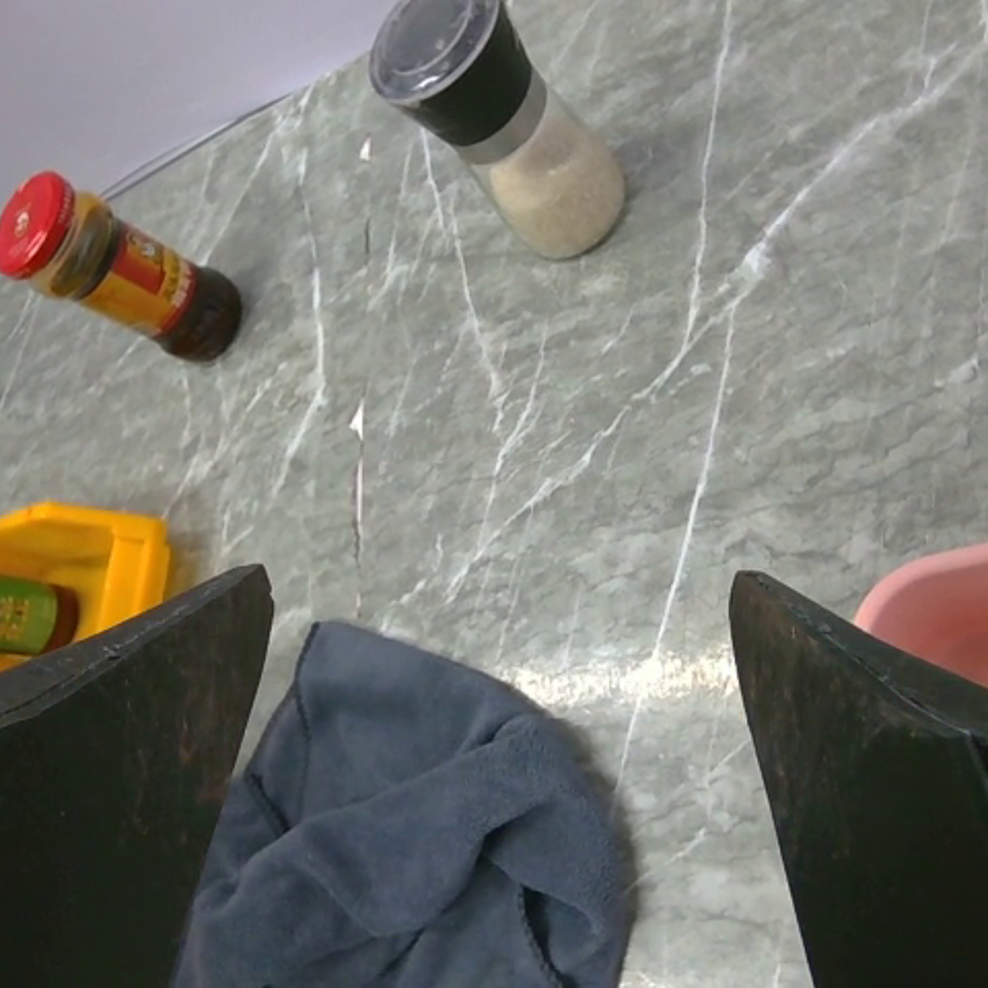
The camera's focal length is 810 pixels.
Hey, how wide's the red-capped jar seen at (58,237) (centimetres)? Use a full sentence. For the red-capped jar seen at (58,237), the width is 5.4 centimetres.
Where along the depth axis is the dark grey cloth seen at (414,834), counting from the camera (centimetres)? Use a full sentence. The distance from the camera to the dark grey cloth seen at (414,834) is 34.0 centimetres.
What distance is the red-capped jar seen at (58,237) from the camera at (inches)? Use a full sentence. The range from the camera to the red-capped jar seen at (58,237) is 17.5 inches.
